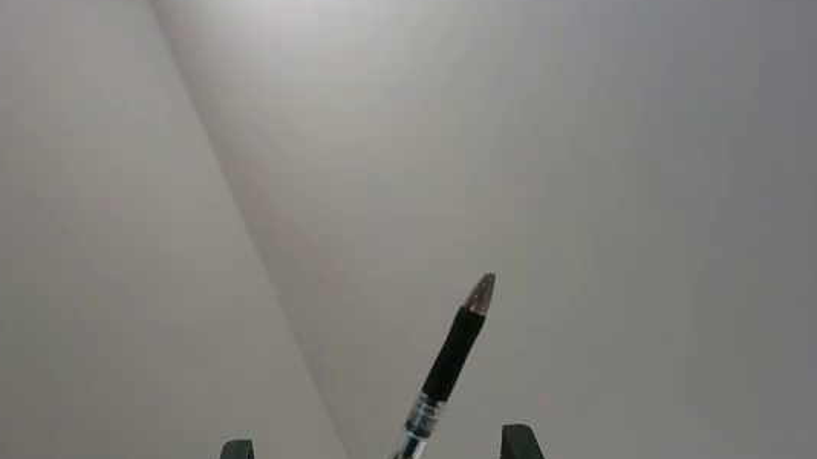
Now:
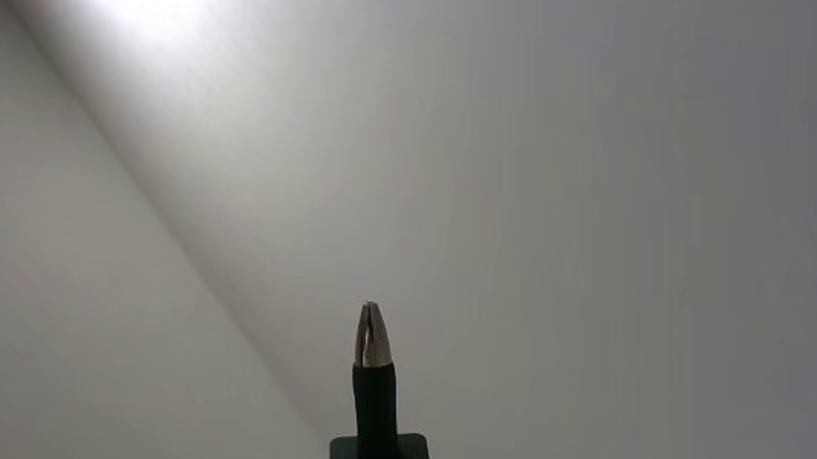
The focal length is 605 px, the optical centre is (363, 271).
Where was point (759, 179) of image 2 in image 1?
[774, 149]
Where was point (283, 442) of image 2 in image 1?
[250, 300]
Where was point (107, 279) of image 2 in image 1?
[114, 102]
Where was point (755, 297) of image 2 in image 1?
[732, 249]
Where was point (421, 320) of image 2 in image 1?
[424, 211]
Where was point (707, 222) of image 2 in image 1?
[716, 176]
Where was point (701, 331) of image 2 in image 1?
[677, 269]
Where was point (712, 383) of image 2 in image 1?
[670, 315]
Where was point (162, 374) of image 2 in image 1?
[151, 207]
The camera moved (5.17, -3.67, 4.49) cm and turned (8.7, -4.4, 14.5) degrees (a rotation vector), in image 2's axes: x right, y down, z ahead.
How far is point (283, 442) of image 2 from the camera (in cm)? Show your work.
Match in image 1: (250, 300)
Lens distortion: small
Corrected for the turn = (250, 300) rotated by (-8.7, 4.4, -14.5) degrees = (318, 414)
Shift in x = 318 - 283 = 35 px
Pixels from centre = 318 - 363 = -45 px
Depth = (focal length × move right - pixels from centre × move ahead) / shift = (605 × 5.17 - (-45) × 4.49) / 35 = (3127.85 - (-202.05)) / 35 = 3329.9 / 35 = 95.1 cm
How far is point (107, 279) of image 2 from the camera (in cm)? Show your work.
Match in image 1: (114, 102)
Lens distortion: small
Corrected for the turn = (114, 102) rotated by (-8.7, 4.4, -14.5) degrees = (150, 258)
Shift in x = 150 - 107 = 43 px
Pixels from centre = 150 - 363 = -213 px
Depth = (focal length × move right - pixels from centre × move ahead) / shift = (605 × 5.17 - (-213) × 4.49) / 43 = (3127.85 - (-956.37)) / 43 = 4084.22 / 43 = 95.0 cm
